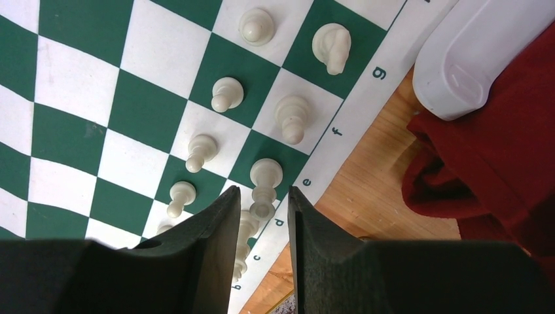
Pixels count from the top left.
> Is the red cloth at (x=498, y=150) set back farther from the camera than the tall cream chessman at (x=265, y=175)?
no
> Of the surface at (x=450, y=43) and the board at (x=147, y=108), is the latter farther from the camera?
yes
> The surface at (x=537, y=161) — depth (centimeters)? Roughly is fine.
~10 cm
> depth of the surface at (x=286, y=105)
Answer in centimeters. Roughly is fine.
~14 cm
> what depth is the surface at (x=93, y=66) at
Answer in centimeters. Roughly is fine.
~14 cm
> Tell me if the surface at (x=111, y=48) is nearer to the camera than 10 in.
yes
